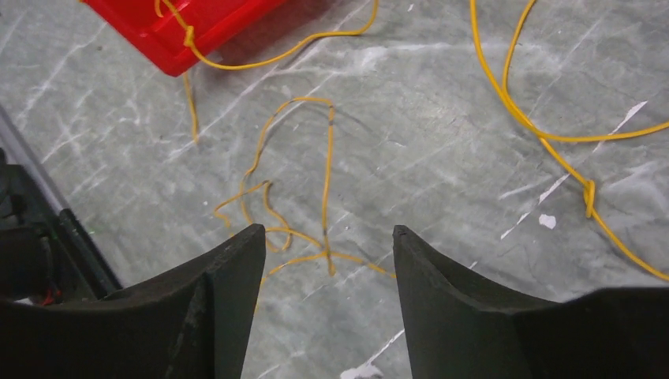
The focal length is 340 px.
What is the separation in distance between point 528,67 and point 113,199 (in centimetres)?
31.3

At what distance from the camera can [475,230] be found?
17.0 cm

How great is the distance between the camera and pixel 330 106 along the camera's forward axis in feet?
0.652

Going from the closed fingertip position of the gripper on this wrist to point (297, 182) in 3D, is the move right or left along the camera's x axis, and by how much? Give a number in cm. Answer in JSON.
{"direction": "left", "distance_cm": 2.1}

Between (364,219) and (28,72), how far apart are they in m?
0.371

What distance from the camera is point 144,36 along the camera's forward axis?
0.622ft

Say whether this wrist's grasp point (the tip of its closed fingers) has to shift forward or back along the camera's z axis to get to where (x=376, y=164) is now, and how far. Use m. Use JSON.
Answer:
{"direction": "forward", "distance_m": 0.040}

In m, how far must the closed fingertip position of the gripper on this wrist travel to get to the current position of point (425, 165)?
0.065

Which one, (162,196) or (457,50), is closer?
(457,50)

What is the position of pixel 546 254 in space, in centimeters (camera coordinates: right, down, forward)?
(9.5, 3.1, 15.7)

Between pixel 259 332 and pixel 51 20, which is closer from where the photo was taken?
pixel 259 332

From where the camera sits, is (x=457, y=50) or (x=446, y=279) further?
(x=457, y=50)

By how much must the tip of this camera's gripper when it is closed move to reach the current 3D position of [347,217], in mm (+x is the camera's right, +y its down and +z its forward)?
(10, -2, 48)

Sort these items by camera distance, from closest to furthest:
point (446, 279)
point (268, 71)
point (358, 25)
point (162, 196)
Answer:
point (446, 279) < point (358, 25) < point (268, 71) < point (162, 196)

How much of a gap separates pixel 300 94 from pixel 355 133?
0.043 meters

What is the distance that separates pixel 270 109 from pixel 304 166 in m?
0.044

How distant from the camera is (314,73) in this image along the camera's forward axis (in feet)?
0.664

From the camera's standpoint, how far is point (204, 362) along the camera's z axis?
8.3 centimetres

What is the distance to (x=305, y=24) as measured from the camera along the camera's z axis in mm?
203

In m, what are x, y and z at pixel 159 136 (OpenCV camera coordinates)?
(-0.138, -0.039, 0.259)

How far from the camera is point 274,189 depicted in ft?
0.713

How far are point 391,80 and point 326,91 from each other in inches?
1.55

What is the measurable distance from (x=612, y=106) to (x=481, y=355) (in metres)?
0.143

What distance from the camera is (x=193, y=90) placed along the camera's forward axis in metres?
0.242

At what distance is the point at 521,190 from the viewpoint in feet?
0.526

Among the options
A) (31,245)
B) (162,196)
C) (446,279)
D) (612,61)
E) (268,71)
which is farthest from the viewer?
(31,245)

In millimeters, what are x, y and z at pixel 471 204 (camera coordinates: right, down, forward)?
(65, 8, 170)
